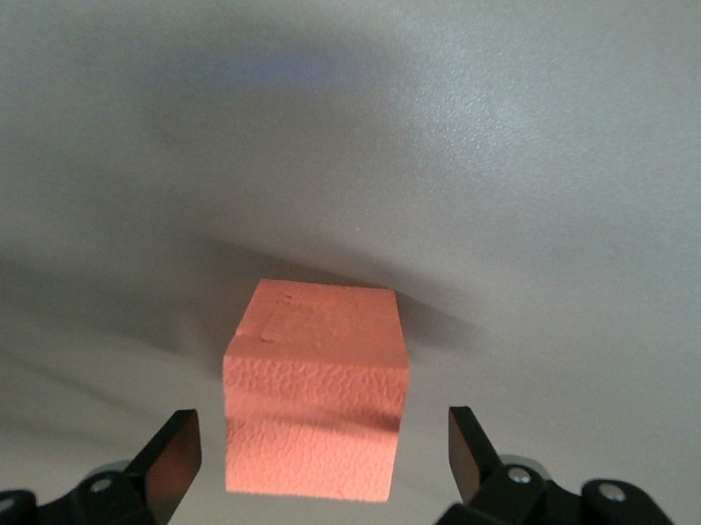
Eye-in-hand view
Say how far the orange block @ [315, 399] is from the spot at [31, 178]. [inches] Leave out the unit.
5.6
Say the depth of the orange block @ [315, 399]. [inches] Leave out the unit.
5.1
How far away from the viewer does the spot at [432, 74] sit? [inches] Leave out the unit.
6.0
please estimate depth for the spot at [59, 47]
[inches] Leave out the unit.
5.8
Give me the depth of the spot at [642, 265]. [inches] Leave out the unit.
7.1
